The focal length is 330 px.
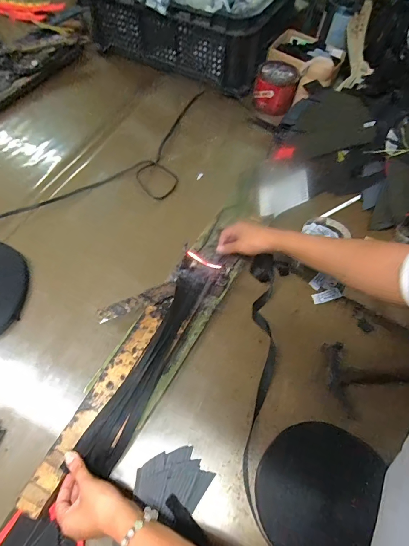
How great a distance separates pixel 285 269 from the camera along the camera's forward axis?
653 mm

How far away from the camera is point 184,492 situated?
1.484 ft

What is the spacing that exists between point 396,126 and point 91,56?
0.87 m

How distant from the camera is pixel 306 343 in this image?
0.59m

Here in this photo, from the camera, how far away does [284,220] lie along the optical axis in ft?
2.49

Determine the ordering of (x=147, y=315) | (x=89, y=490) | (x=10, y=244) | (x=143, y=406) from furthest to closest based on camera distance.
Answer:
(x=10, y=244) → (x=147, y=315) → (x=143, y=406) → (x=89, y=490)

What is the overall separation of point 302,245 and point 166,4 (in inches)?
27.66

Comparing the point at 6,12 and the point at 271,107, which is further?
the point at 6,12

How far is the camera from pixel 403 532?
25.2cm

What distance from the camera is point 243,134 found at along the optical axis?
0.86 meters

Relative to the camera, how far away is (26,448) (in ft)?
1.59

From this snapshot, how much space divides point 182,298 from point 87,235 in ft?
0.76

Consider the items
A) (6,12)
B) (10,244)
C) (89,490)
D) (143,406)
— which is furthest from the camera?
(6,12)

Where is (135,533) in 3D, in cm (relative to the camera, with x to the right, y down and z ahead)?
(-7.3, 27.7, 33.9)

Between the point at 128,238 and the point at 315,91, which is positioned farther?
the point at 315,91

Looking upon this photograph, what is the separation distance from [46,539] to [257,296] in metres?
0.48

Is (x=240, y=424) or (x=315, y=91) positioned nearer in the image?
(x=240, y=424)

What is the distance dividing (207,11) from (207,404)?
34.82 inches

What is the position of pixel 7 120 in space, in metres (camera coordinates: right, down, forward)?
(-0.508, -0.388, 0.854)

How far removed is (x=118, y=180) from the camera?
2.425 ft

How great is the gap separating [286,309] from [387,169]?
410mm

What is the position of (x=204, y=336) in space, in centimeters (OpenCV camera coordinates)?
(0.0, 11.2, 57.1)

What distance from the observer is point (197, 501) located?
45.1 centimetres
